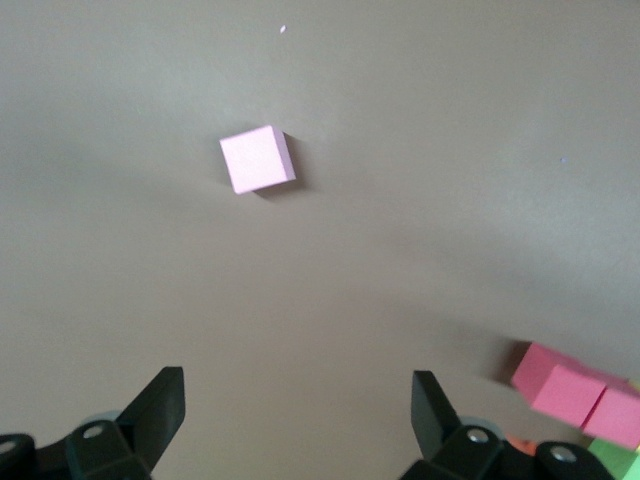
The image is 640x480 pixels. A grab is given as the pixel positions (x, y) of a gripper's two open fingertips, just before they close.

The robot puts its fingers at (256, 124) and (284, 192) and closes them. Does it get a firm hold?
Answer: Yes

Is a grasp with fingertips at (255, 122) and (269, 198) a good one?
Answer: Yes

